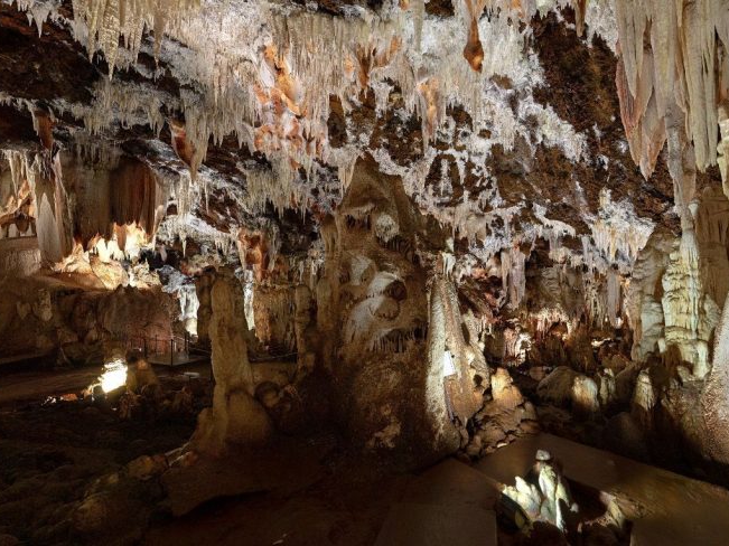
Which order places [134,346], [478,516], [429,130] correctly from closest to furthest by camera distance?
[478,516] → [429,130] → [134,346]

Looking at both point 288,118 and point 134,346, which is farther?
point 134,346

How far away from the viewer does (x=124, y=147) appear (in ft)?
40.5

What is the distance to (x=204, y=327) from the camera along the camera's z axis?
247 inches

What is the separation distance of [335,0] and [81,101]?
6323mm

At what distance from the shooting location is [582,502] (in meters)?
4.10

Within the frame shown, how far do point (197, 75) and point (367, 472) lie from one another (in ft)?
24.0

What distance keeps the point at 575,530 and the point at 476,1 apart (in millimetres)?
5927

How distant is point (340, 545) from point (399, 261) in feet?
10.9

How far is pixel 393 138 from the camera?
9.84 m

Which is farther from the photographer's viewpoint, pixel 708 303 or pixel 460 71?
pixel 460 71

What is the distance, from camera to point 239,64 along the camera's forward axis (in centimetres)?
797

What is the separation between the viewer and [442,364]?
560cm

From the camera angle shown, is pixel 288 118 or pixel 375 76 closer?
pixel 375 76

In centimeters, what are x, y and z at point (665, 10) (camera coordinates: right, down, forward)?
(334, -291, 453)

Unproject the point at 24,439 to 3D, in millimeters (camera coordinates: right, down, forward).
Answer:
(-4976, 2487, 7613)

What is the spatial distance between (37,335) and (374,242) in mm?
11826

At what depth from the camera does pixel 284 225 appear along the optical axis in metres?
15.8

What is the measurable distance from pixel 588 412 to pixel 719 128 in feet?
15.2

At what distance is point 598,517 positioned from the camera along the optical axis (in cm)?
390

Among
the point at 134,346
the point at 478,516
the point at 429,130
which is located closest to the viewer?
the point at 478,516

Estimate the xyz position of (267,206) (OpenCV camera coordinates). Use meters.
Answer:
(-2.93, -2.11, 14.91)

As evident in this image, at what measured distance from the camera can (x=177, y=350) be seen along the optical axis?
14951 millimetres
